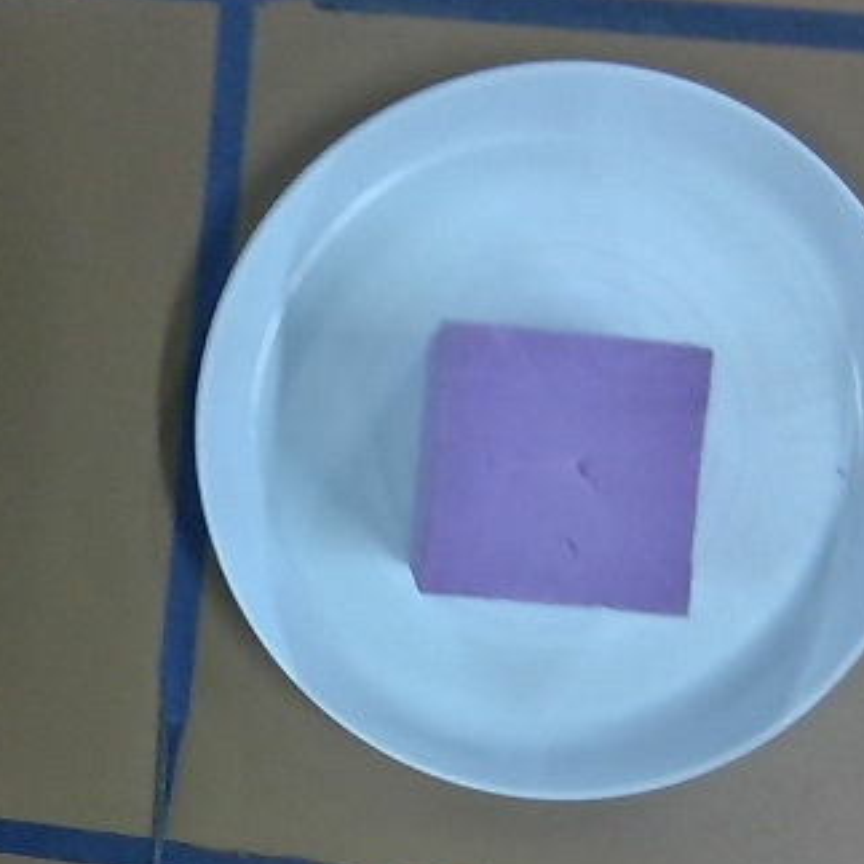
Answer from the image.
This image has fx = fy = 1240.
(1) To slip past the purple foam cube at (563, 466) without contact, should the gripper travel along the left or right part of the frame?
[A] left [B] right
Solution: A
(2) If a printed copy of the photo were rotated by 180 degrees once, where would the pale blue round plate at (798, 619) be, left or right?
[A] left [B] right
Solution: A
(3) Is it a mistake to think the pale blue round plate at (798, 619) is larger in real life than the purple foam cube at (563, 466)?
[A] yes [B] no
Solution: B
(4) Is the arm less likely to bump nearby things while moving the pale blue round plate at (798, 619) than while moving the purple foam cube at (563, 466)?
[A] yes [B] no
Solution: B
